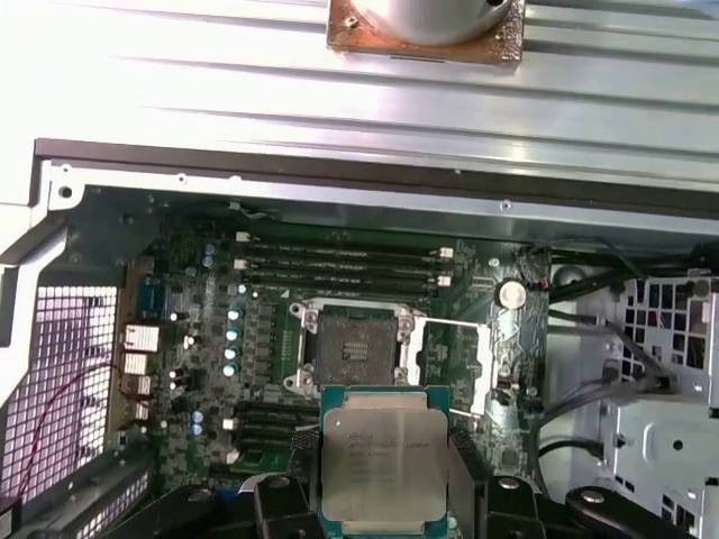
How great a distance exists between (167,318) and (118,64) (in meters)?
0.214

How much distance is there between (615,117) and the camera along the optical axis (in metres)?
0.364

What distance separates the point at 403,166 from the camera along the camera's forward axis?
188mm

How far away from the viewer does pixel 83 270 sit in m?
0.249

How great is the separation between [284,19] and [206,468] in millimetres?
361

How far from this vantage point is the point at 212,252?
0.331 m

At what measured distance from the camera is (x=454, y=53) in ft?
1.169

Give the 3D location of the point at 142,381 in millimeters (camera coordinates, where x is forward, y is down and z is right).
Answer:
(318, 77, -154)

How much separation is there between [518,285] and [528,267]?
0.055 feet

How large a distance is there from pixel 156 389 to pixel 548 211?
11.41 inches

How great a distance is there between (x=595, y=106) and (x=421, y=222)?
20.2cm

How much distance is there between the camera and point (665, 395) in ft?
0.865

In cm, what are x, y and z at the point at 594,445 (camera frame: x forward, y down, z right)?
(34.4, 13.3, 18.5)

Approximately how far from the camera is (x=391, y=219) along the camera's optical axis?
0.938 feet

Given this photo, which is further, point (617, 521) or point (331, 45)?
point (331, 45)

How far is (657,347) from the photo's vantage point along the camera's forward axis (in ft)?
0.997

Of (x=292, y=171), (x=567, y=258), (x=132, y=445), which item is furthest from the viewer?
(x=567, y=258)

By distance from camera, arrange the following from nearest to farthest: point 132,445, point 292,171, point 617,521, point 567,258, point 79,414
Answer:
1. point 617,521
2. point 292,171
3. point 79,414
4. point 132,445
5. point 567,258

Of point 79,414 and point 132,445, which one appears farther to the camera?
point 132,445

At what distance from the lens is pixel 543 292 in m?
0.338

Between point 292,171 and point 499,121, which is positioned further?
point 499,121

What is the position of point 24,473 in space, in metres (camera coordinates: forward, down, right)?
(0.219, 0.099, -0.166)

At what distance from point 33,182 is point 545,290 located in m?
0.322
